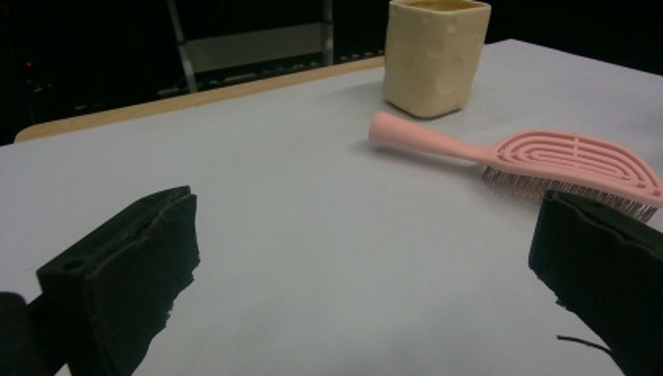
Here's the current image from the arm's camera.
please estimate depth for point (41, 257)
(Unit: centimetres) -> 22.5 cm.
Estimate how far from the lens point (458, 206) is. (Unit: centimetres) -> 26.4 cm.
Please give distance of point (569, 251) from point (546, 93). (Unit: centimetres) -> 44.7 cm.
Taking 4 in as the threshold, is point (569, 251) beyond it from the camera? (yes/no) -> No.
